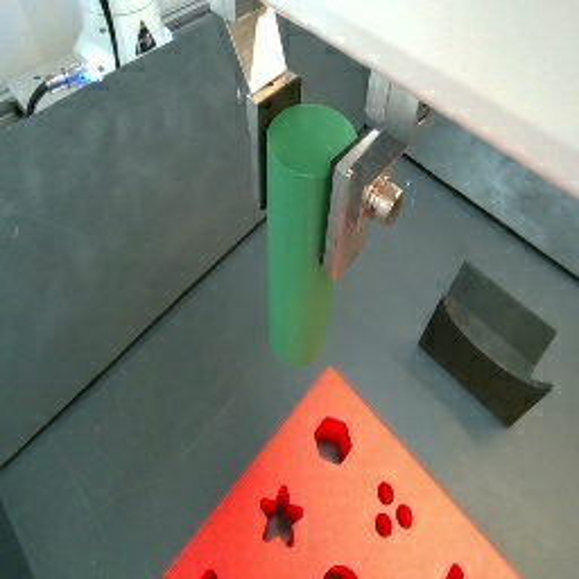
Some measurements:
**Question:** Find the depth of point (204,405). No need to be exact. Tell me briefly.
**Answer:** 39 cm from the camera.

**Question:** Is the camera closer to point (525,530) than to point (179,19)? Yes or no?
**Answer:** yes

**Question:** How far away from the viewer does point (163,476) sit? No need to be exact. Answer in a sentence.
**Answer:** Its depth is about 36 cm.

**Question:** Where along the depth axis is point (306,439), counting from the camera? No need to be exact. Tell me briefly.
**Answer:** Roughly 33 cm from the viewpoint.

